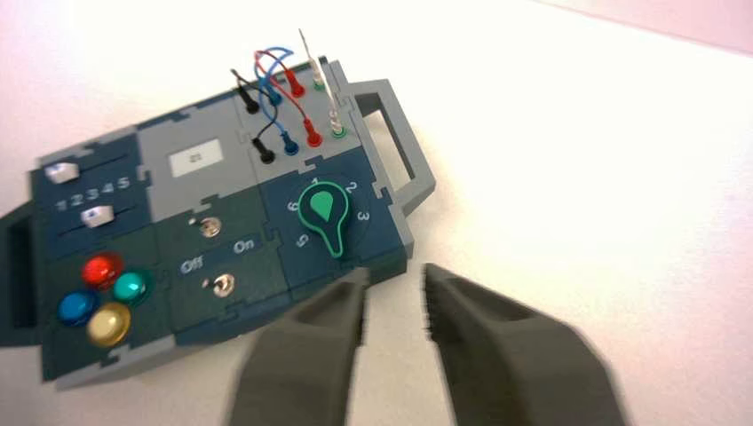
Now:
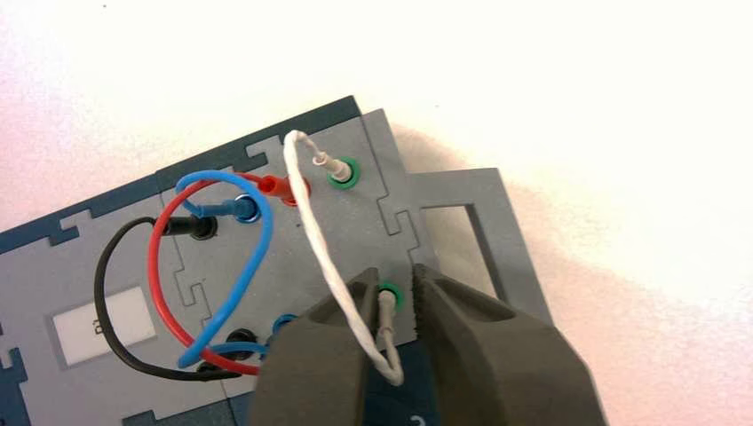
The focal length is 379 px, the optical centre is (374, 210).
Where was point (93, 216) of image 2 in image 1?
[198, 108]
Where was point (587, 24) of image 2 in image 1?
[449, 49]
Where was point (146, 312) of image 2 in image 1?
[219, 149]
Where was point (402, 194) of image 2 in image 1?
[346, 91]
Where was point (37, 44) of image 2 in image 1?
[152, 68]
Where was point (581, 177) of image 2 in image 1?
[451, 117]
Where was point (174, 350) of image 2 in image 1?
[232, 164]
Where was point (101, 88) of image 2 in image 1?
[186, 87]
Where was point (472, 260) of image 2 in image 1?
[394, 161]
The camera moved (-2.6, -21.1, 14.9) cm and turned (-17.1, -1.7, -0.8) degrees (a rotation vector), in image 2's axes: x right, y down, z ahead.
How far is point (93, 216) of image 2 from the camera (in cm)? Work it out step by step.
Same point in image 1: (198, 108)
Lens distortion: small
With the camera's turn undone = (198, 108) rotated by (17.1, 1.7, 0.8) degrees = (191, -29)
Shift in y = -29 − 216 = -245 px
Pixels from centre = -29 − 210 = -239 px
Depth = (focal length × move down − pixels from centre × move ahead) / shift = (379 × (-21.1) − (-239) × 14.9) / (-245) = (-7996.9 − (-3561.1)) / (-245) = -4435.8 / (-245) = 18.1 cm
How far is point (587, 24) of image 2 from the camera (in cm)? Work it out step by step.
Same point in image 1: (449, 49)
Lens distortion: small
With the camera's turn undone = (449, 49) rotated by (17.1, 1.7, 0.8) degrees = (481, -110)
Shift in y = -110 − 24 = -134 px
Pixels from centre = -110 − 210 = -320 px
Depth = (focal length × move down − pixels from centre × move ahead) / shift = (379 × (-21.1) − (-320) × 14.9) / (-134) = (-7996.9 − (-4768)) / (-134) = -3228.9 / (-134) = 24.1 cm
